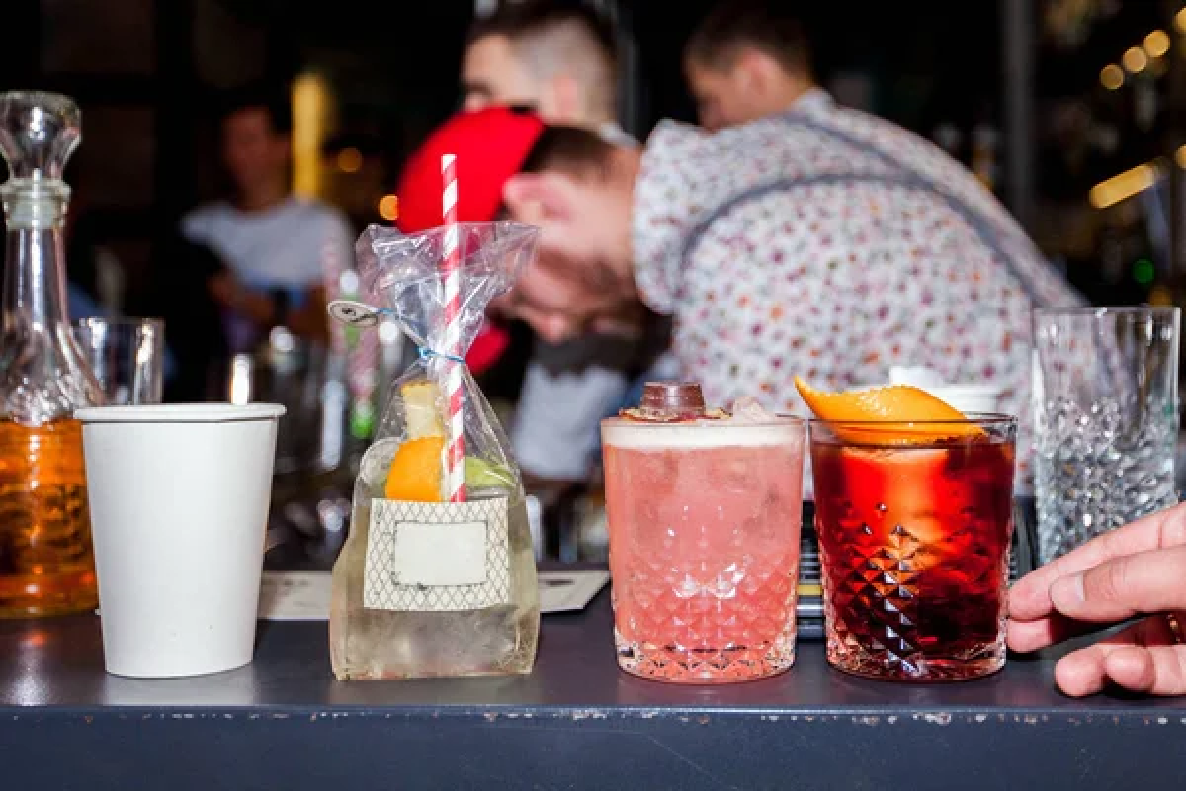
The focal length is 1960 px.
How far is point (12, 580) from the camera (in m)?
0.925
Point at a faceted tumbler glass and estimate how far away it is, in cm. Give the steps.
Pixel: (914, 546)
Endpoints: (912, 424), (918, 681)
Size in pixels = sqrt((918 - 912)^2 + (681 - 424)^2) = 257 px
Real size: about 10.2 cm
Depth = focal length * real size / size in pixels = 1960 * 10.2 / 257 = 77.8 cm
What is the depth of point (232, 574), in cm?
79.4
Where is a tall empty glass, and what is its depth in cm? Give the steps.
Pixel: (1103, 420)
Endpoints: (1086, 540), (1119, 307)
Size in pixels = sqrt((1119 - 1086)^2 + (540 - 307)^2) = 235 px
Real size: about 11.8 cm
Depth = focal length * real size / size in pixels = 1960 * 11.8 / 235 = 98.4 cm
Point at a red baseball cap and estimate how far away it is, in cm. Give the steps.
Pixel: (475, 186)
Endpoints: (471, 370), (473, 111)
Size in pixels = sqrt((473 - 471)^2 + (370 - 111)^2) = 259 px
Real size: about 20.7 cm
Depth = focal length * real size / size in pixels = 1960 * 20.7 / 259 = 156.6 cm
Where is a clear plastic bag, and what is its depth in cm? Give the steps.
Pixel: (406, 489)
Endpoints: (429, 675), (441, 228)
Size in pixels = sqrt((441 - 429)^2 + (675 - 228)^2) = 447 px
Real size: about 18.1 cm
Depth = focal length * real size / size in pixels = 1960 * 18.1 / 447 = 79.4 cm
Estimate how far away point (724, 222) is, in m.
1.514
